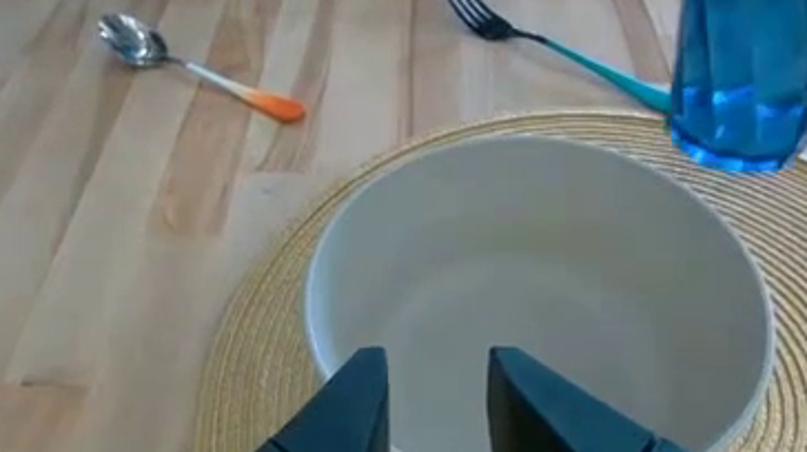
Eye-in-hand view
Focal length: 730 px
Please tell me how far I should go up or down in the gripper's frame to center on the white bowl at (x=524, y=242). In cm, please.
down 5.4 centimeters

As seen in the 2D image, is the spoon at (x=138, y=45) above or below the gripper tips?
above

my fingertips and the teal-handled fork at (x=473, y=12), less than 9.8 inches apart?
no

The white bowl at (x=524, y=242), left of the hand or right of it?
right

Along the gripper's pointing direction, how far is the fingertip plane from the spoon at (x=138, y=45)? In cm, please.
about 40.3 centimeters

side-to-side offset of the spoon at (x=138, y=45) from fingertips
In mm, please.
left 174 millimeters

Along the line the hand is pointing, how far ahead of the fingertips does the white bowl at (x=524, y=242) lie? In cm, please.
about 22.7 centimeters

